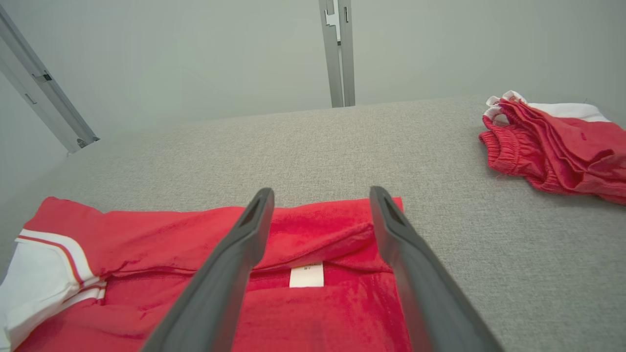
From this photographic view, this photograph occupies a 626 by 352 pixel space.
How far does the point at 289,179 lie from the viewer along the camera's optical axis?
291mm

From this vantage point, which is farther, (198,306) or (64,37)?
(64,37)

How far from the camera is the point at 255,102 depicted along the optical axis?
78.3 centimetres

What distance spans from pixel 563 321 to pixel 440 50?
0.659m

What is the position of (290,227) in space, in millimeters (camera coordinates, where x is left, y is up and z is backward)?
(19, -46, -212)

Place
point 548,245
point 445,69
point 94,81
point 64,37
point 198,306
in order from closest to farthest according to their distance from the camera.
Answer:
point 198,306 < point 548,245 < point 445,69 < point 64,37 < point 94,81

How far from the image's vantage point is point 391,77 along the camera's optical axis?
68.5cm

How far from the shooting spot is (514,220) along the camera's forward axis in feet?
0.676

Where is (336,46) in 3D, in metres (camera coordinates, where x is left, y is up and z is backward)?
(-0.069, 0.350, -0.653)

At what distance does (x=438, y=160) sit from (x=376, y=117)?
0.468 ft

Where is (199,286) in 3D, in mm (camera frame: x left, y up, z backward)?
(30, -30, -64)

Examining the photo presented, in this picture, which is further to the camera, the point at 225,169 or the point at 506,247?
the point at 225,169

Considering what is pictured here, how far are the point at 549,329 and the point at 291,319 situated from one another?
0.172 meters

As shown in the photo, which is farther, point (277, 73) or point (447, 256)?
point (277, 73)

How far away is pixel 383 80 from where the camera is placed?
0.694 m

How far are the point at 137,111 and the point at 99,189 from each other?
65.2 centimetres

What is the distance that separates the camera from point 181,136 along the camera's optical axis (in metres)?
0.456

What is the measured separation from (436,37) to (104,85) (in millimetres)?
1059

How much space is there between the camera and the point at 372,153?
1.003 ft

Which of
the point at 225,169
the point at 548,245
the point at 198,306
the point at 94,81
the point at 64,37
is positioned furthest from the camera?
the point at 94,81

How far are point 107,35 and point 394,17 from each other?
837 mm

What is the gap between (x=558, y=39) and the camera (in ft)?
1.855

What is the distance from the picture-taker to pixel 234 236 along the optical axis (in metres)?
0.080
